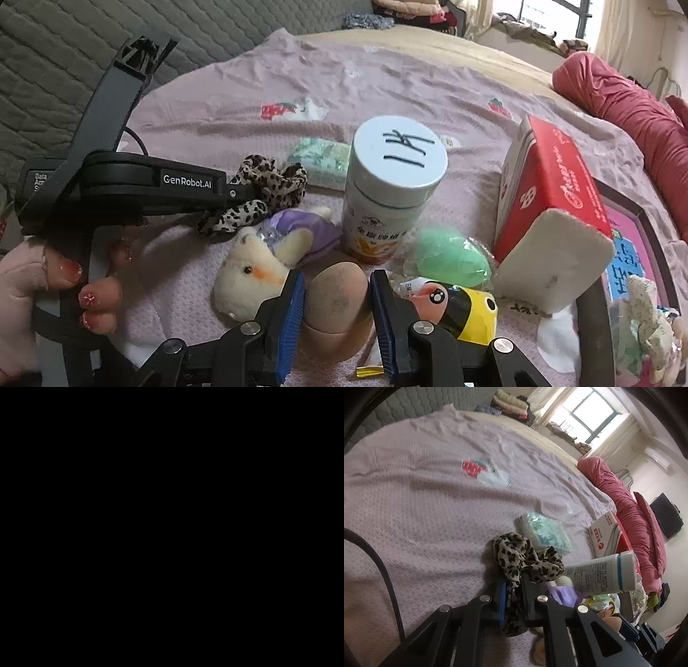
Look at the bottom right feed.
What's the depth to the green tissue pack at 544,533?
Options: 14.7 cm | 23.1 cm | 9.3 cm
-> 14.7 cm
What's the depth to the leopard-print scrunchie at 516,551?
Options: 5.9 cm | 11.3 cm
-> 11.3 cm
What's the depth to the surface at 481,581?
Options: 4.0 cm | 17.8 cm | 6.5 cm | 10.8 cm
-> 10.8 cm
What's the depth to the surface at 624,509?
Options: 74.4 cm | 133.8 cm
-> 74.4 cm
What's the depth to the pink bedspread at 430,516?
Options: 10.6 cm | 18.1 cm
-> 10.6 cm
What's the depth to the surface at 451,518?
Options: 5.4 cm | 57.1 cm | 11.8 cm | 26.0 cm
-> 11.8 cm
